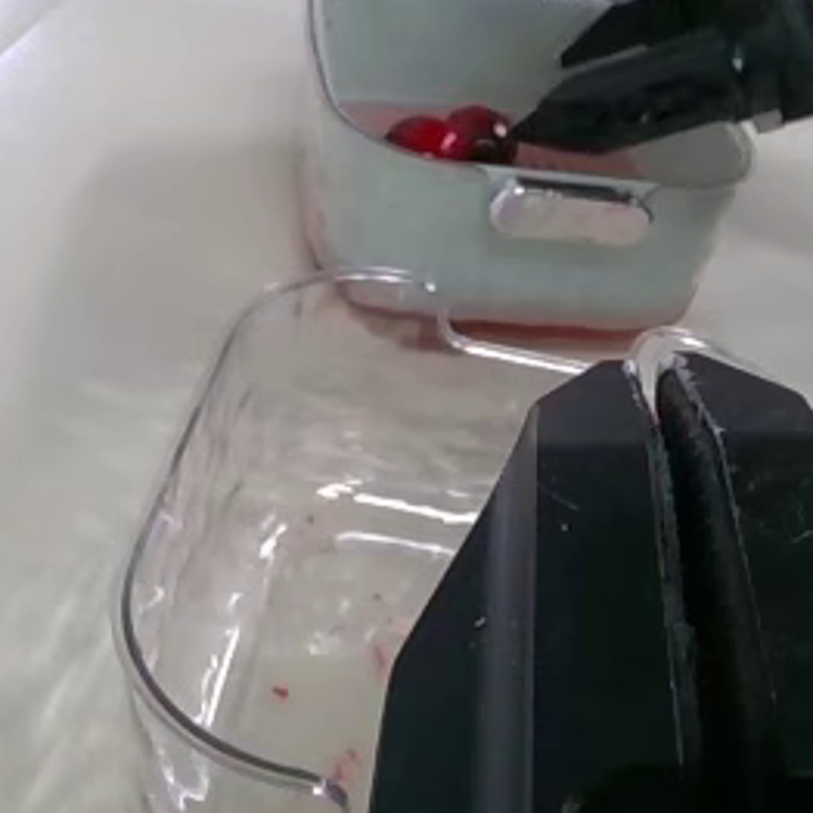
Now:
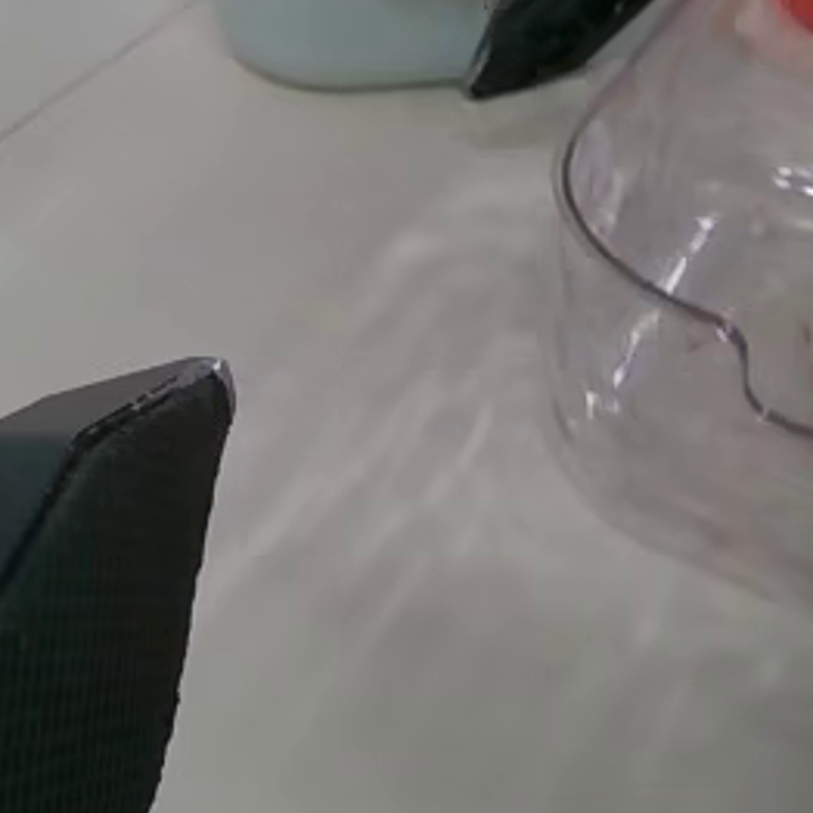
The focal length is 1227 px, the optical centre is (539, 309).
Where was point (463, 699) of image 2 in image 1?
out of view
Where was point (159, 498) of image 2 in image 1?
on the gripper
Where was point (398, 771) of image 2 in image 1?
out of view
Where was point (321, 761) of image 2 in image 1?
out of view
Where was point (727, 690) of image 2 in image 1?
out of view
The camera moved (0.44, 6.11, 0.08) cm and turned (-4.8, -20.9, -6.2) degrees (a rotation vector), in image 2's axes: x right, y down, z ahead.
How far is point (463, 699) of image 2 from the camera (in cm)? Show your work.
In image 1: out of view, so can't triangulate
Depth ~ 22.4 cm
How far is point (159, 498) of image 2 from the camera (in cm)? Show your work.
In image 1: it moves with the camera, so can't triangulate
Depth ~ 8.2 cm
